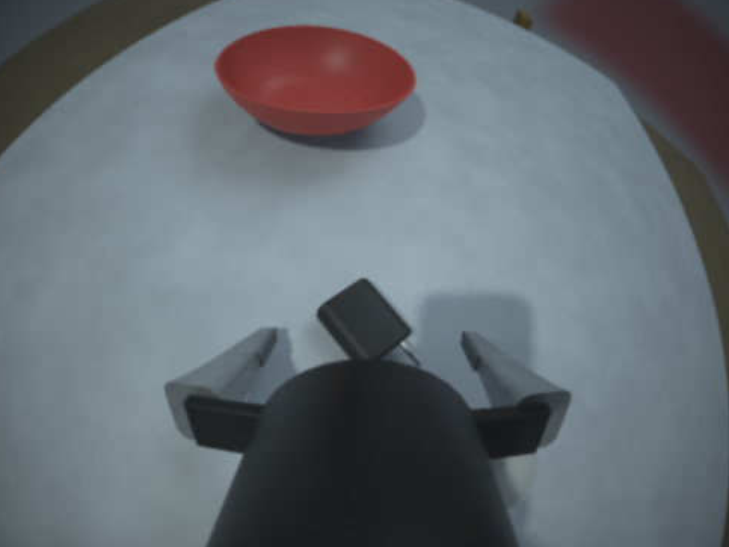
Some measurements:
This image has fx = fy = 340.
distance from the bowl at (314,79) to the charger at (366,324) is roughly 24.5 cm
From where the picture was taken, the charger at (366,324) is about 16.5 cm away.
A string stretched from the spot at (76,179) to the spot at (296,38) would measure 23.1 cm.
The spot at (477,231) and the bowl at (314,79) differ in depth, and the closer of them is the spot at (477,231).
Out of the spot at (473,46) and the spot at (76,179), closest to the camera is the spot at (76,179).
